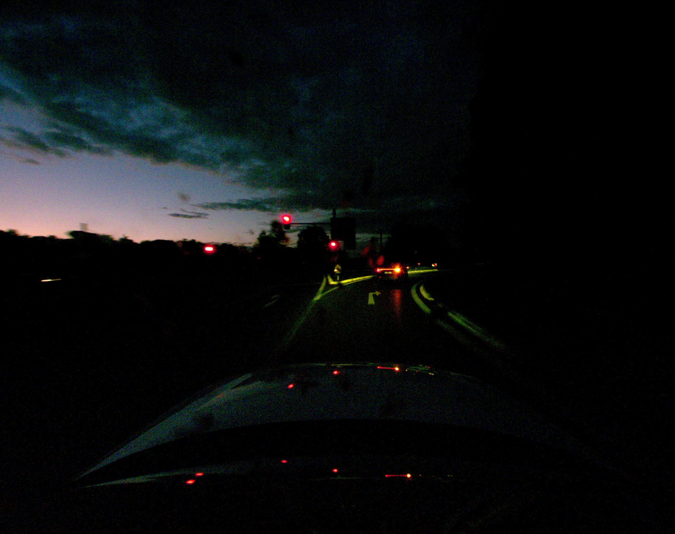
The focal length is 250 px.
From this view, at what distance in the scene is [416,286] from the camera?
16.3 meters

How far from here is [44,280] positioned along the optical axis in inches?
1190

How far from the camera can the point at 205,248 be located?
192ft

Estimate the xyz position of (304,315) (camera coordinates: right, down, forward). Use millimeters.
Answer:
(-1184, 1519, 7839)

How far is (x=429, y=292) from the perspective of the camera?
476 inches

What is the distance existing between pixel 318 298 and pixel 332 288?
4242 mm

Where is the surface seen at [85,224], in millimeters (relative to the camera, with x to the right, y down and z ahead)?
(-29999, -4680, 29451)

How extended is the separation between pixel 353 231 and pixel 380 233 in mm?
21164

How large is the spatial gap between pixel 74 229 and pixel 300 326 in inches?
1421

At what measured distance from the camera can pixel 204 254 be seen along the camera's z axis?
56747mm

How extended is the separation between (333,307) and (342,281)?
10915 mm

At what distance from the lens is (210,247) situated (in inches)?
2359

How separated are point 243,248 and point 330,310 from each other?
2240 inches

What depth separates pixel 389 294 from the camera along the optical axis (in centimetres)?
1286

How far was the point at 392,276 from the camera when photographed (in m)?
17.1

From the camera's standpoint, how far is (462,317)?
21.9 feet

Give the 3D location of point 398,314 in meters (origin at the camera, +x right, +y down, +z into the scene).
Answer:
(1.75, 1.49, 7.86)
